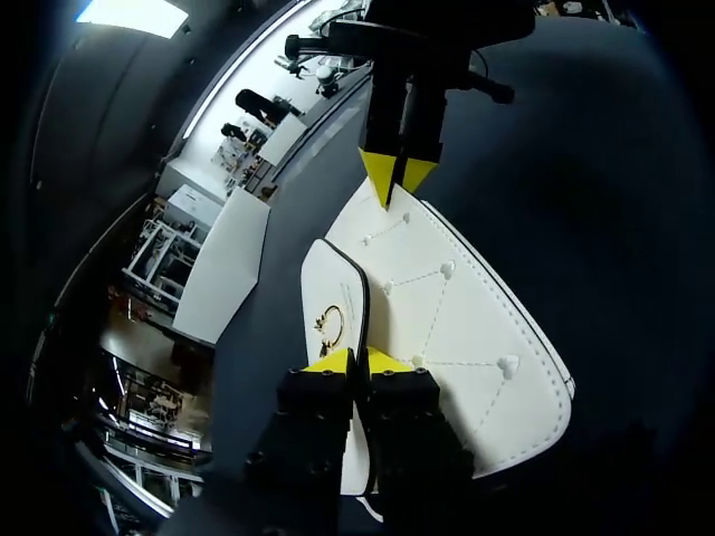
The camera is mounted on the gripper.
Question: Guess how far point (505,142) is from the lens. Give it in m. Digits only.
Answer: 0.18

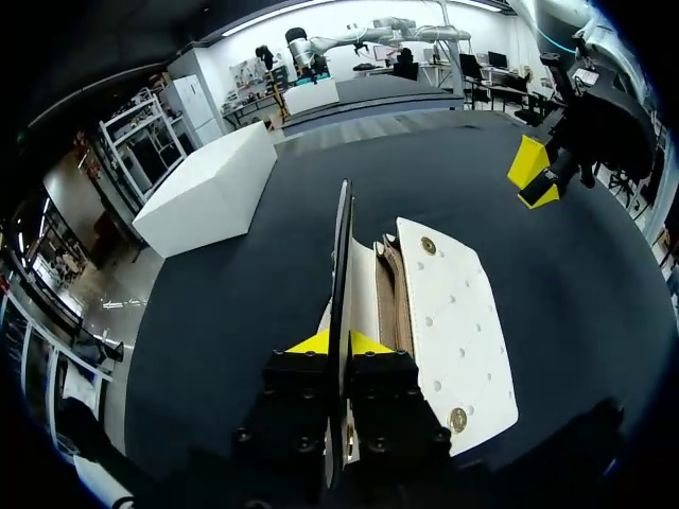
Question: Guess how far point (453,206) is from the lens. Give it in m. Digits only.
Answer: 0.36

